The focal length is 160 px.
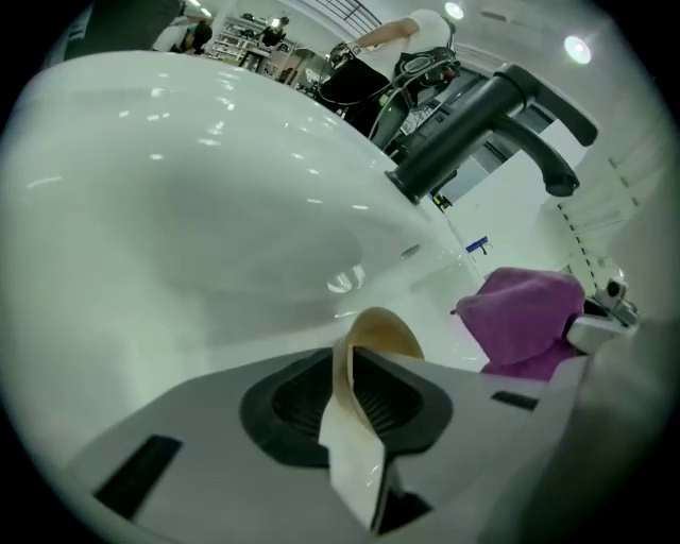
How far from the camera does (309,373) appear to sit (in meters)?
0.07

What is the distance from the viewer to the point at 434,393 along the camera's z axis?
0.04 metres

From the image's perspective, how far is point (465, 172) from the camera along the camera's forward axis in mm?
2353

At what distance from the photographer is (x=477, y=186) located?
6.785 ft
